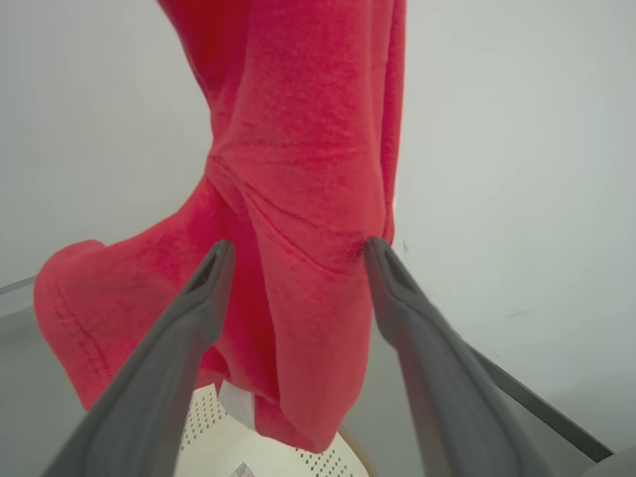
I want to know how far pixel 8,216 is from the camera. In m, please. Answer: Roughly 0.53 metres
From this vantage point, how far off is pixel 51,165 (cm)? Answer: Roughly 55 centimetres
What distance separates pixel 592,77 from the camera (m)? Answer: Roughly 0.40 metres
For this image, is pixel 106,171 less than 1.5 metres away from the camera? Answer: Yes
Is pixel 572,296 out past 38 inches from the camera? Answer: No
